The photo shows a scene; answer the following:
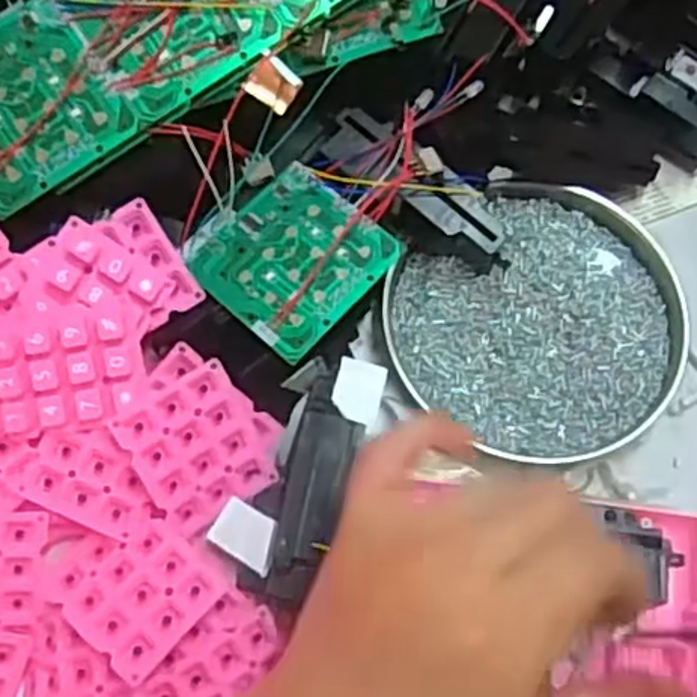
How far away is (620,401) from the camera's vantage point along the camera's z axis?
391mm

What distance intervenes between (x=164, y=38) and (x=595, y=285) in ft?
0.729

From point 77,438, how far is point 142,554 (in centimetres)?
5.4

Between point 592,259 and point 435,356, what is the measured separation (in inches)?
3.54

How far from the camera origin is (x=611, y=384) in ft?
1.285

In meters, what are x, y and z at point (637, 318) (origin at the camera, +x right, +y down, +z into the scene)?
(0.134, -0.014, 0.408)

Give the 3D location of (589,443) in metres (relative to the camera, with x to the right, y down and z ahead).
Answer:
(0.106, 0.042, 0.389)

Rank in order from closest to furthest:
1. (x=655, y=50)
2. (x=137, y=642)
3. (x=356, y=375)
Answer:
(x=137, y=642), (x=356, y=375), (x=655, y=50)

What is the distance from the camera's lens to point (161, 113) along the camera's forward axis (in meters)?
0.373

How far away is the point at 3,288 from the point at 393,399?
0.171 meters

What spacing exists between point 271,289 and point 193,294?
3.4cm

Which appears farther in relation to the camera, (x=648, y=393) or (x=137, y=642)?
(x=648, y=393)

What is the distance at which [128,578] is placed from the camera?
0.350 m

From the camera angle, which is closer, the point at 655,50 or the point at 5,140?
the point at 5,140

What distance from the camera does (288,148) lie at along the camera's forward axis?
0.402 m

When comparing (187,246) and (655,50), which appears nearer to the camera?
(187,246)

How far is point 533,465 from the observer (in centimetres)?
39.4

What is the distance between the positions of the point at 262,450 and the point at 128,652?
9.5 centimetres

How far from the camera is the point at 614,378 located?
39.2 centimetres

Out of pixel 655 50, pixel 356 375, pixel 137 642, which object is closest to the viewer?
pixel 137 642

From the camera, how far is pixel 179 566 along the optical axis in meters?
0.352

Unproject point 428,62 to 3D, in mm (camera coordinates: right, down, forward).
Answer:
(36, -130, 397)

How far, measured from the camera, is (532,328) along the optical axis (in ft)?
1.333
